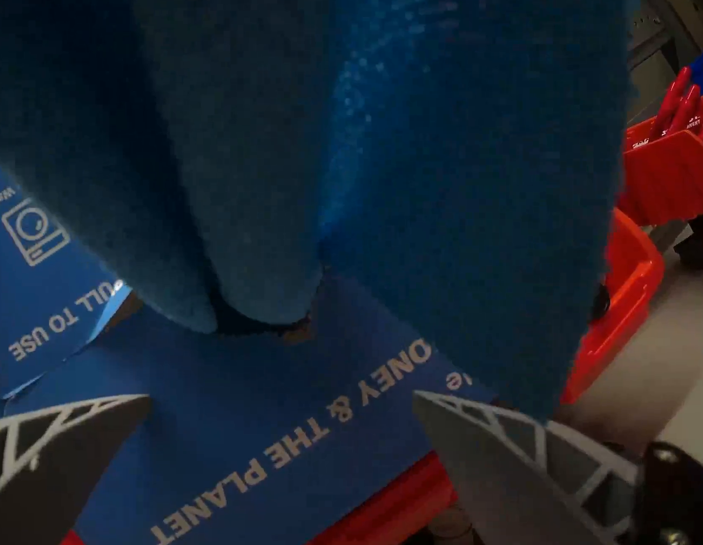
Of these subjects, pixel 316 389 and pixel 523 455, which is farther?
pixel 316 389

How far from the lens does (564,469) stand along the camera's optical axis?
72 mm

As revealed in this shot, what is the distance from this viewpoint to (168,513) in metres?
0.11

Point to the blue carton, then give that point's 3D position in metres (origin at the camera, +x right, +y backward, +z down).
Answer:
(265, 450), at (-0.024, -0.116, 0.053)

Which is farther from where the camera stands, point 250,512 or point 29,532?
point 250,512

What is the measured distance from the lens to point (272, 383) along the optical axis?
0.386 feet

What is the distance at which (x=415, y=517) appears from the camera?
7.39 inches

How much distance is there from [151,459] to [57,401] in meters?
0.03

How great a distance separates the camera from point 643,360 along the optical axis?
1.138ft

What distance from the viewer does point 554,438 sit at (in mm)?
77

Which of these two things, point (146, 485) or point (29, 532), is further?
point (146, 485)

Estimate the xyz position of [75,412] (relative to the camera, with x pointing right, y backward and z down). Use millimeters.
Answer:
(-60, -78, 31)

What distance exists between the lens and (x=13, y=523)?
0.192ft

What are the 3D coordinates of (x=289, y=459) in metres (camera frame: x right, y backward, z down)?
(-0.017, -0.119, 0.056)

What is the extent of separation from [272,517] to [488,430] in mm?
74

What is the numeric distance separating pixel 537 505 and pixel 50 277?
12.6 cm

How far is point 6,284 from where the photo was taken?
0.10 meters

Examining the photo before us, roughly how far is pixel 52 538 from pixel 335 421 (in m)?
0.08
